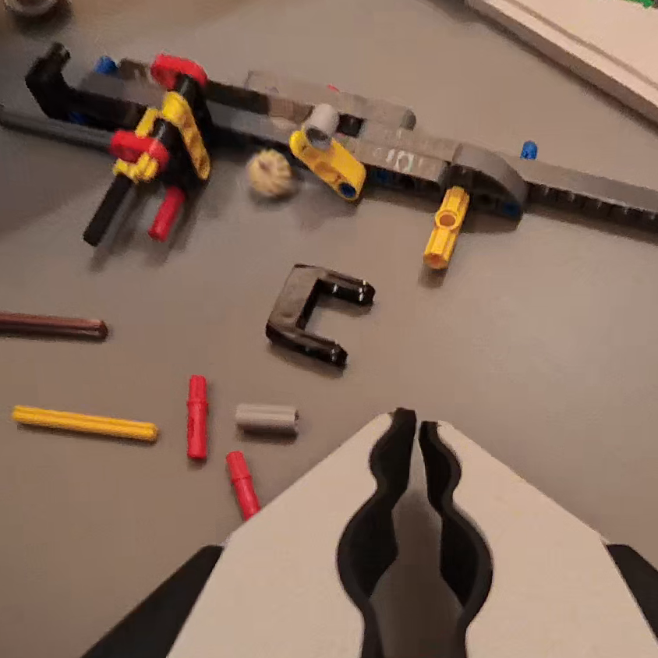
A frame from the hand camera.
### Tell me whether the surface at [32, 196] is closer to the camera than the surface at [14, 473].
no

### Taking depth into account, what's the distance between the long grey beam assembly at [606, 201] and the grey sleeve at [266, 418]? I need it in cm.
11.6 centimeters

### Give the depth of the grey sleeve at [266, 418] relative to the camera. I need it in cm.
17.2 centimeters

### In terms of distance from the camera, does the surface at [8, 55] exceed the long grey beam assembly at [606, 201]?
yes

